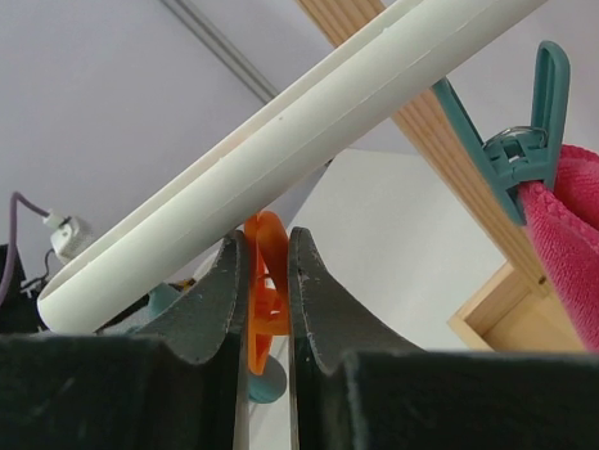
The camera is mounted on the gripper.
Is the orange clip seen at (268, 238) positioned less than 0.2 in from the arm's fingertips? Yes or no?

no

